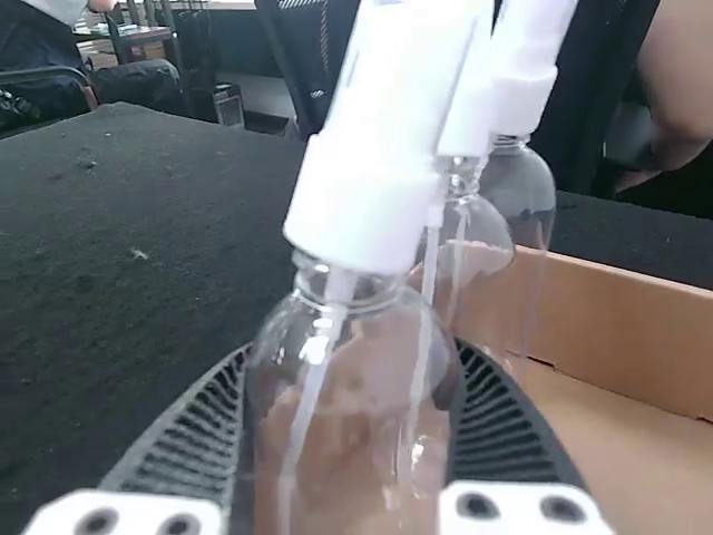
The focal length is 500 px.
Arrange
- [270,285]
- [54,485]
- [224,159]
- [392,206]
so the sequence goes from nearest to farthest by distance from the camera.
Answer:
[392,206] → [54,485] → [270,285] → [224,159]

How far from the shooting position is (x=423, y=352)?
105 millimetres

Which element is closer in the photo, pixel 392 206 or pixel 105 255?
pixel 392 206

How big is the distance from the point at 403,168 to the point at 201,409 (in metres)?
0.06

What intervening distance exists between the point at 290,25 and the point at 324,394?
0.61 meters

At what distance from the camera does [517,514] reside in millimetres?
76

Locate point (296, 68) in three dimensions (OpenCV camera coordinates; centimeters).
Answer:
(-6.6, -25.1, 65.0)

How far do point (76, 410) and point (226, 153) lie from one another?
32.3 centimetres

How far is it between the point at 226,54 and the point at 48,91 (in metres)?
0.71

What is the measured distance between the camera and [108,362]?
10.98 inches

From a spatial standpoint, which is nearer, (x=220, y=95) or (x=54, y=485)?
(x=54, y=485)

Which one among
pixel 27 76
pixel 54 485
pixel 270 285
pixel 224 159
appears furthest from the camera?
pixel 27 76

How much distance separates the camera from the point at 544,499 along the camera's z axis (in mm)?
79

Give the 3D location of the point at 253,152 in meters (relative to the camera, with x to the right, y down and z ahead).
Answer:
(-0.097, -0.115, 0.518)

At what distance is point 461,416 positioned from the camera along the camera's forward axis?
0.10 meters

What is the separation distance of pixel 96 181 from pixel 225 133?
149 mm

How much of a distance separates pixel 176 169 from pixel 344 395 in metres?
0.44

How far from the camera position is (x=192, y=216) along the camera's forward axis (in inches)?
16.16

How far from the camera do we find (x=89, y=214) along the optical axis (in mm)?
422

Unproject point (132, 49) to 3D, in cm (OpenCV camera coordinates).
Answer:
(-82.8, -82.1, 194.2)

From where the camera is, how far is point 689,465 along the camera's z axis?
204 millimetres

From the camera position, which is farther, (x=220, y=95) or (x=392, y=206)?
(x=220, y=95)

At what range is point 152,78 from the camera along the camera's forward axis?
1.83 metres
